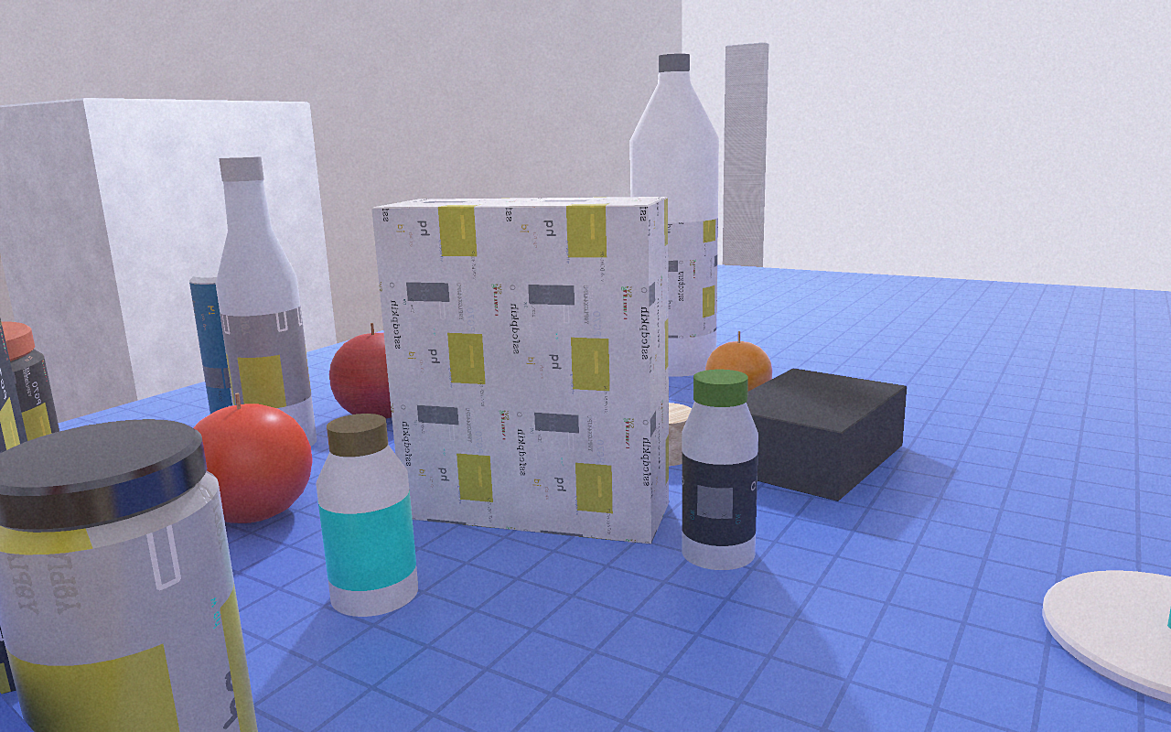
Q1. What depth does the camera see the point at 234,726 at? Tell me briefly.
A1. The depth is 304 mm.

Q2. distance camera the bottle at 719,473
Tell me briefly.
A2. Maybe 459 mm.

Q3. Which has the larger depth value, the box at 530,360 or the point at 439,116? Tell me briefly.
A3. the point at 439,116

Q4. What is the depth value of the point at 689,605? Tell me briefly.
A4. 441 mm.

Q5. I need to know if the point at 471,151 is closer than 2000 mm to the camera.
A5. No

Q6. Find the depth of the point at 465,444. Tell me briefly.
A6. The depth is 523 mm.

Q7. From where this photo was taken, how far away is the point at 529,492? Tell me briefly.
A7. Close to 519 mm.

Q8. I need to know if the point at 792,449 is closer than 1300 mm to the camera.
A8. Yes

